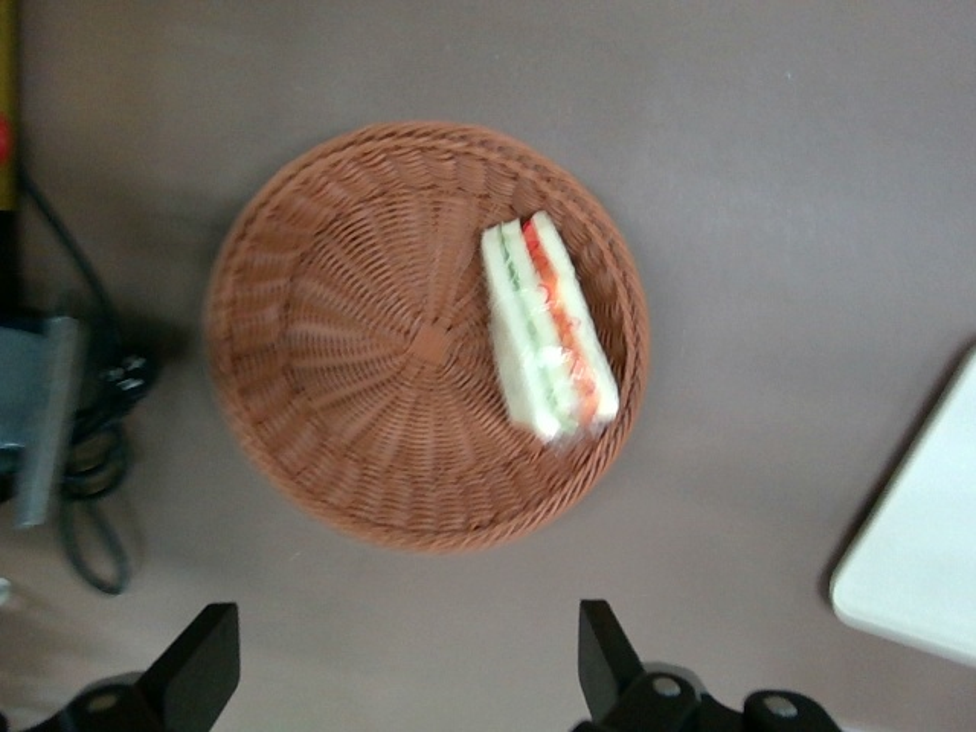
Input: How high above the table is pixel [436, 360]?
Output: It's 0.7 inches up.
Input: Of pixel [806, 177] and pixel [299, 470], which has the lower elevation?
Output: Pixel [806, 177] is lower.
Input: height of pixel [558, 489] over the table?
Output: Its height is 2.0 inches.
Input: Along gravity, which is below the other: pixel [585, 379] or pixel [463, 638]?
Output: Pixel [463, 638] is lower.
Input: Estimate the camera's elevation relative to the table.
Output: It's 16.8 inches up.
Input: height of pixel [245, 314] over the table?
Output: Its height is 1.5 inches.
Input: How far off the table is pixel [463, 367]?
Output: It's 0.7 inches up.
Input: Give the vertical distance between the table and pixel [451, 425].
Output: Its height is 0.6 inches.
